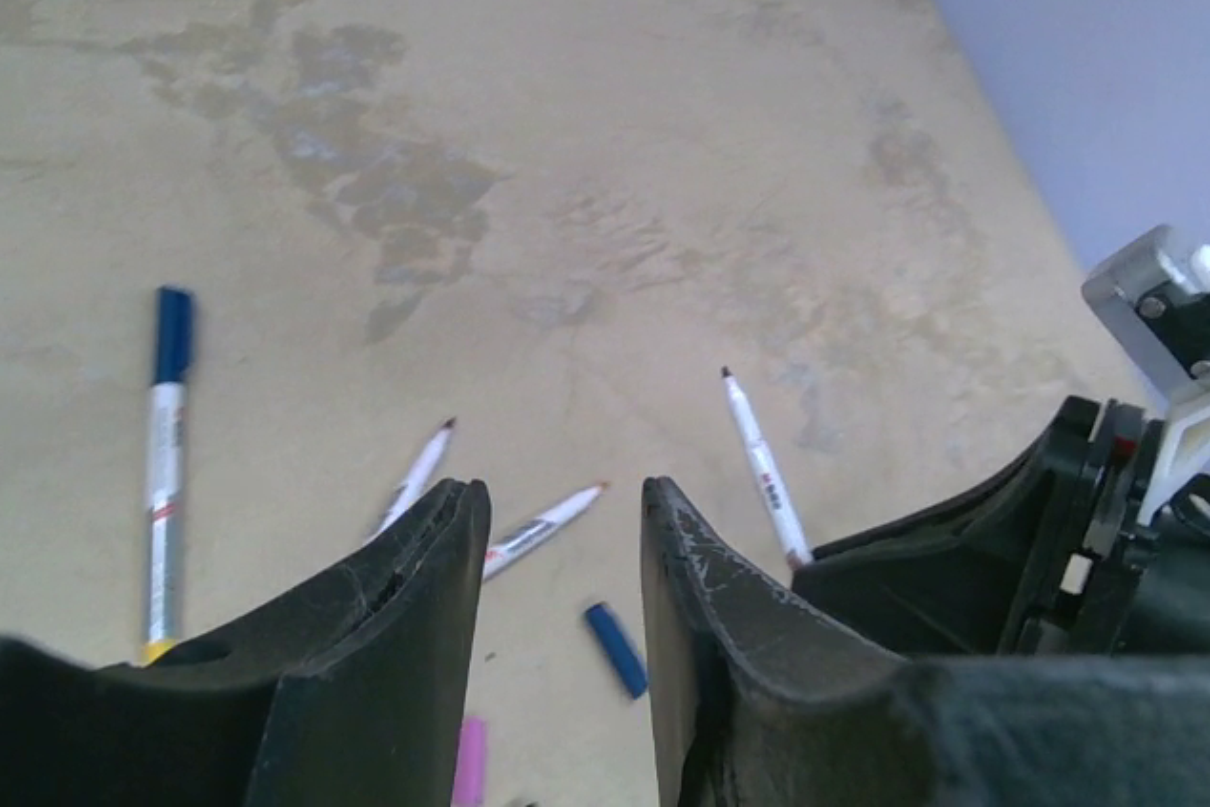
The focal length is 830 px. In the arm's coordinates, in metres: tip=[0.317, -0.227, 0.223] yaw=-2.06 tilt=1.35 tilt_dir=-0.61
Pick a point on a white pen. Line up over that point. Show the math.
White pen: at (542, 525)
Where the gripper would land: (327, 639)
Error right in the image ~ 0.085 m
Error up in the image ~ 0.054 m
Image right, in the arm's axes = (cos(yaw), sin(yaw)) = (cos(-2.06), sin(-2.06)) = (-0.470, -0.883)
Image up, in the arm's axes = (-sin(yaw), cos(yaw)) = (0.883, -0.470)
Move = error right * image right + error up * image up = 0.085 * (-0.470, -0.883) + 0.054 * (0.883, -0.470) = (0.008, -0.100) m
Goal = tip + move = (0.317, -0.227) + (0.008, -0.100) = (0.325, -0.327) m
Distance to move = sqrt(0.008**2 + (-0.100)**2) = 0.100 m
Lined up already (within 0.02 m)? 0.100 >= 0.02, so no
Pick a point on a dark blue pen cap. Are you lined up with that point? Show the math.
Dark blue pen cap: at (172, 340)
Where the gripper would land: (327, 639)
Error right in the image ~ -0.076 m
Error up in the image ~ 0.101 m
Image right, in the arm's axes = (cos(yaw), sin(yaw)) = (cos(-2.06), sin(-2.06)) = (-0.470, -0.883)
Image up, in the arm's axes = (-sin(yaw), cos(yaw)) = (0.883, -0.470)
Move = error right * image right + error up * image up = -0.076 * (-0.470, -0.883) + 0.101 * (0.883, -0.470) = (0.125, 0.020) m
Goal = tip + move = (0.317, -0.227) + (0.125, 0.020) = (0.442, -0.207) m
Distance to move = sqrt(0.125**2 + 0.020**2) = 0.127 m
Lined up (within 0.02 m)? 0.127 >= 0.02, so no
